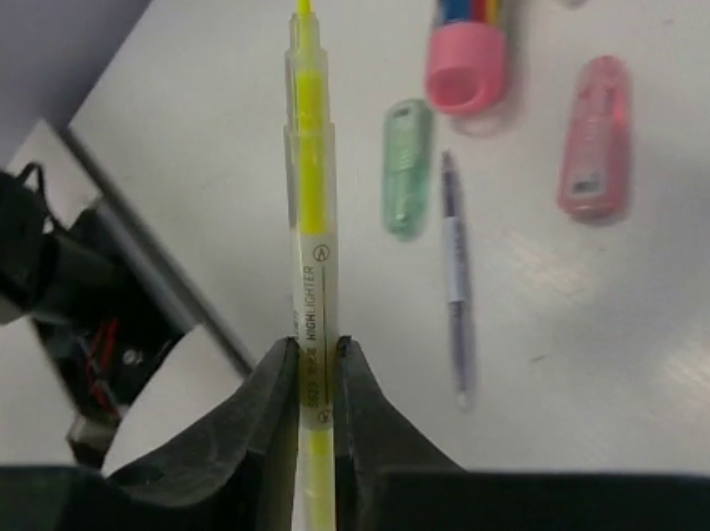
[request] what is distance of point (52, 338) to the camera
Measure in centimetres.
[reply] Around 52.9 centimeters.
[request] Which one is deeper in the image, point (419, 420) or point (260, 12)?
[reply] Point (260, 12), I'd say.
[request] Please report the distance between the lens and point (584, 27). Measure in centimetres.
[reply] Estimated at 35.0 centimeters.
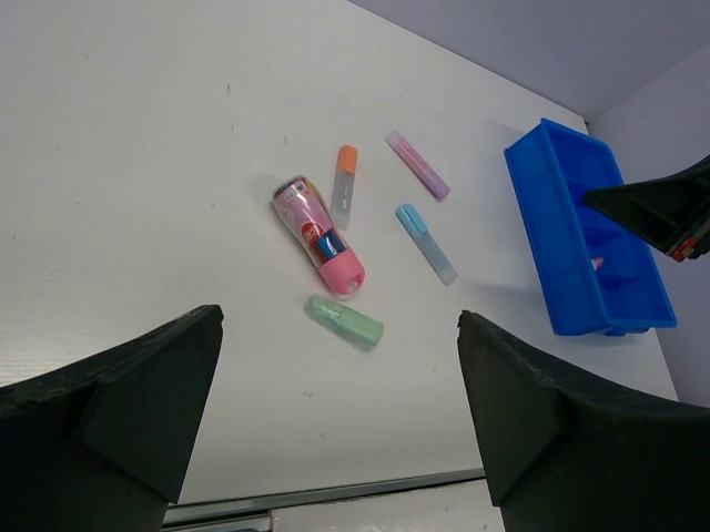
[request] what is distance of point (558, 367) to the camera
Measure in centimetres.
[reply] Around 9.3 centimeters.
[request] Which one is deeper in the image, point (480, 345) or point (517, 69)?
[reply] Point (517, 69), I'd say.
[request] Please report the distance between the lens and point (656, 184). Measure in centimetres.
[reply] Estimated at 37.6 centimeters.
